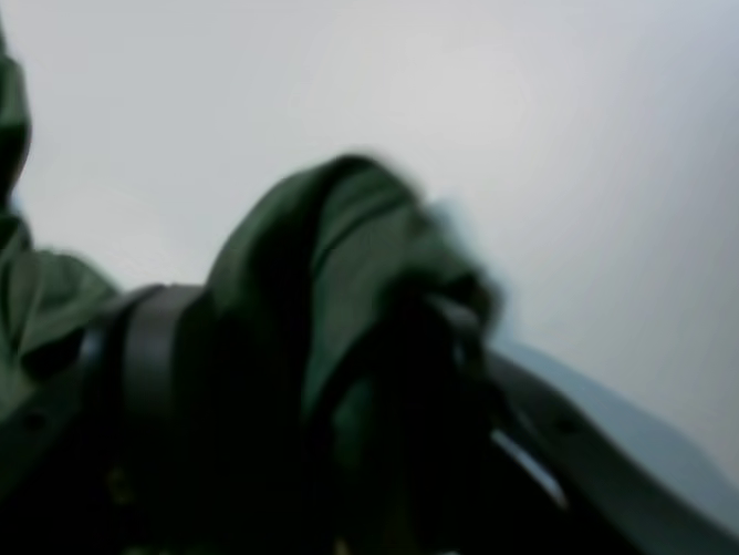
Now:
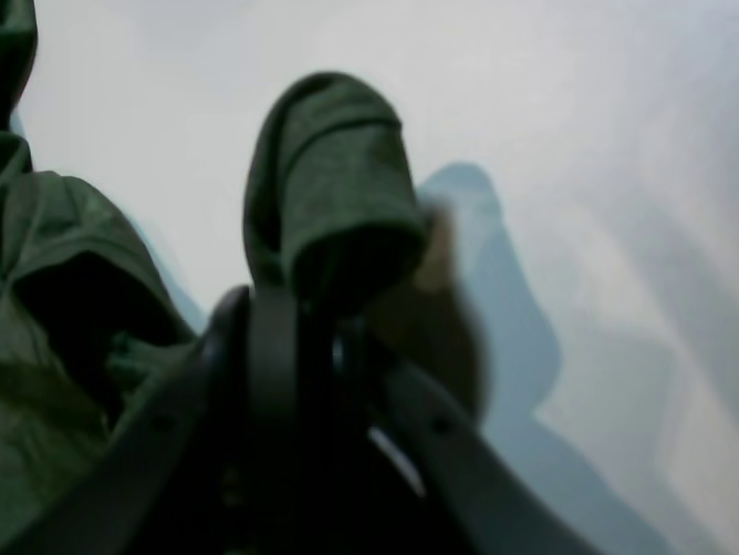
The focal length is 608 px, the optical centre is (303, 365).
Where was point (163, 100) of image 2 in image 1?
[145, 187]
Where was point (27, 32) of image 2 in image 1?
[20, 124]
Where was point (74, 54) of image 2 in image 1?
[65, 143]
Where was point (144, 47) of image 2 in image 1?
[126, 139]
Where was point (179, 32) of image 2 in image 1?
[156, 129]
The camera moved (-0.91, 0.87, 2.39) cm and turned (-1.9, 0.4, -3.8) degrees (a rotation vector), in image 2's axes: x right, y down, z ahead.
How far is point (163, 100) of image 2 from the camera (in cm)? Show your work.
In image 1: (145, 187)
Lens distortion: small
Without the rotation = (145, 187) rotated by (1.9, -0.4, 3.8) degrees = (152, 154)
Disparity in y = 154 - 100 = 54 px
Pixels from centre = 154 - 365 = -211 px
Depth = (focal length * move down - pixels from centre * move ahead) / disparity = (608 * 0.87 - (-211) * 2.39) / 54 = (528.96 - (-504.29)) / 54 = 1033.25 / 54 = 19.1 cm
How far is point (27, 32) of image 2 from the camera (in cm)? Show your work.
In image 1: (20, 124)
Lens distortion: small
Without the rotation = (20, 124) rotated by (1.9, -0.4, 3.8) degrees = (28, 81)
Disparity in y = 81 - 32 = 49 px
Pixels from centre = 81 - 365 = -284 px
Depth = (focal length * move down - pixels from centre * move ahead) / disparity = (608 * 0.87 - (-284) * 2.39) / 49 = (528.96 - (-678.76)) / 49 = 1207.72 / 49 = 24.6 cm
